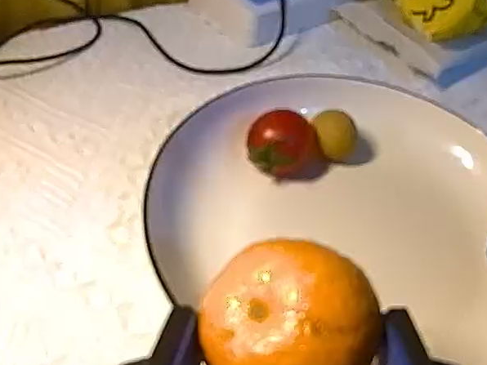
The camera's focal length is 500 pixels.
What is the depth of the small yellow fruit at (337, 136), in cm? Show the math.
True span ≈ 2.5 cm
Edge pixels: (330, 110), (344, 159)
Span in pixels = √((344 − 330)² + (159 − 110)²) = 51 px
Distance = focal length × true span ÷ span in pixels = 500 × 2.5 ÷ 51 = 24.5 cm
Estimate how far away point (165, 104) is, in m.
0.267
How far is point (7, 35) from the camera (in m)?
0.296
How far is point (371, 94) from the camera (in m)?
0.257
